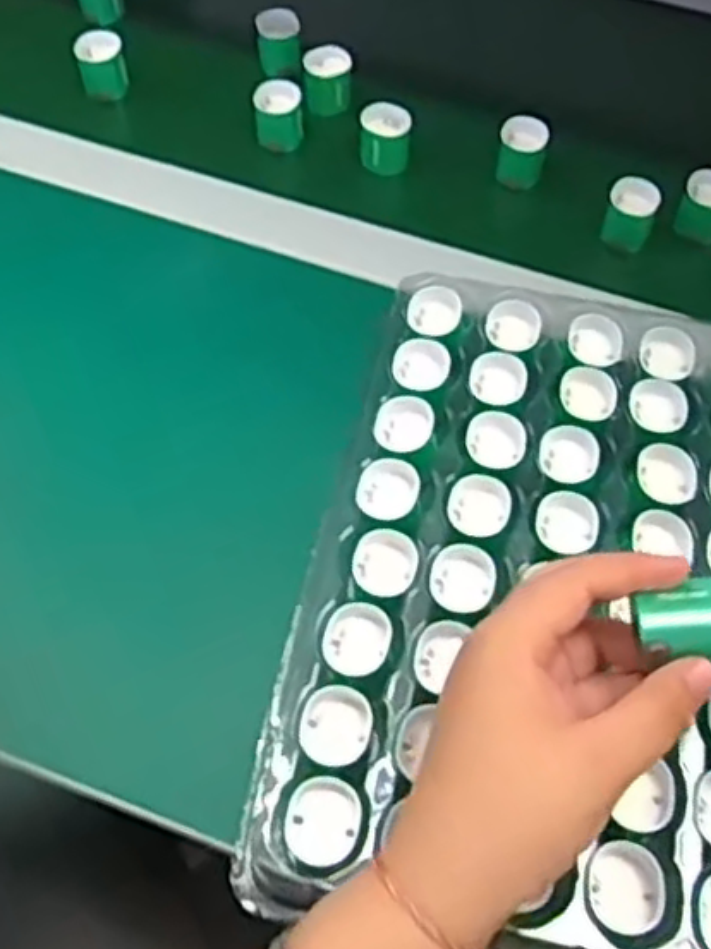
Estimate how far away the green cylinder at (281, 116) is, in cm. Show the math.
Edges: (277, 78), (277, 153)
Actual size ≈ 4.9 cm
Apparent size = 153 - 78 = 75 px
Focal length ≈ 1030 px
Depth = focal length * actual size / apparent size = 1030 * 4.9 / 75 = 67.3 cm
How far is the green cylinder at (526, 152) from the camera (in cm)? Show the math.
Edges: (522, 114), (522, 191)
Actual size ≈ 4.9 cm
Apparent size = 191 - 114 = 77 px
Depth = focal length * actual size / apparent size = 1030 * 4.9 / 77 = 65.5 cm
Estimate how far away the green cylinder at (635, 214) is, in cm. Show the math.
Edges: (642, 177), (617, 250)
Actual size ≈ 4.8 cm
Apparent size = sqrt((642 - 617)^2 + (250 - 177)^2) = 77 px
Depth = focal length * actual size / apparent size = 1030 * 4.8 / 77 = 64.2 cm
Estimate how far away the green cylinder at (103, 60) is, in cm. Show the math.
Edges: (100, 28), (100, 101)
Actual size ≈ 4.9 cm
Apparent size = 101 - 28 = 73 px
Depth = focal length * actual size / apparent size = 1030 * 4.9 / 73 = 69.1 cm
